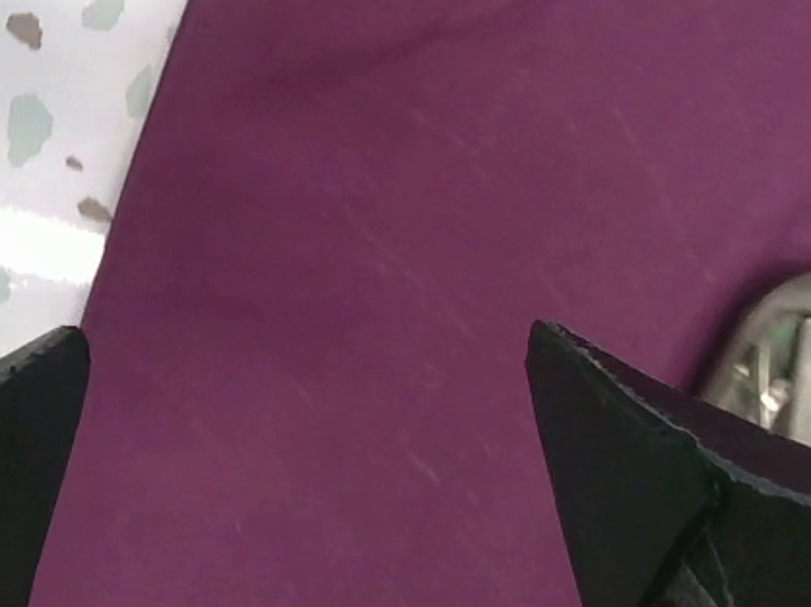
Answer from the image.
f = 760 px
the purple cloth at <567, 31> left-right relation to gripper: Right
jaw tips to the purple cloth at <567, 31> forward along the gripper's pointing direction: 118 mm
